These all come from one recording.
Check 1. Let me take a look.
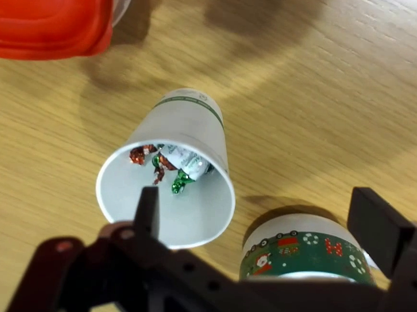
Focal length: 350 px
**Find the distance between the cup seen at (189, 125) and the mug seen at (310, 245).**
150 millimetres

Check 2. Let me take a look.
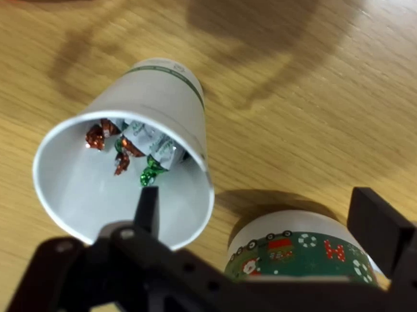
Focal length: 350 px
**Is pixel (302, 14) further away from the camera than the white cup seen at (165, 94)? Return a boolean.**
True

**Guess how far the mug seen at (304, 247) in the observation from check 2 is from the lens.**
246 millimetres

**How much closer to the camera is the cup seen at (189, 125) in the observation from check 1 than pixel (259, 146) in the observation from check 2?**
48 millimetres

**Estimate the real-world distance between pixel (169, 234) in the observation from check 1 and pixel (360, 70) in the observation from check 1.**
188 millimetres

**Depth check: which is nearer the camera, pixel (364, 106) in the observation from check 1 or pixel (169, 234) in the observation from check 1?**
Pixel (169, 234) in the observation from check 1

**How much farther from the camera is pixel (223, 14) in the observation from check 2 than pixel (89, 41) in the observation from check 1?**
34 millimetres

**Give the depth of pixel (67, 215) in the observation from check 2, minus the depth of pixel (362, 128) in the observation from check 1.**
-118 millimetres

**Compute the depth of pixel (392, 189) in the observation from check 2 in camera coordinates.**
288 millimetres

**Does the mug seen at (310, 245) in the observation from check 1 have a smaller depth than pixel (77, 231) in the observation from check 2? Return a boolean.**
False

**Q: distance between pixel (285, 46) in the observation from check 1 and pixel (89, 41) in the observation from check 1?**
147 millimetres

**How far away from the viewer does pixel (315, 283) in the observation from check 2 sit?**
97 millimetres

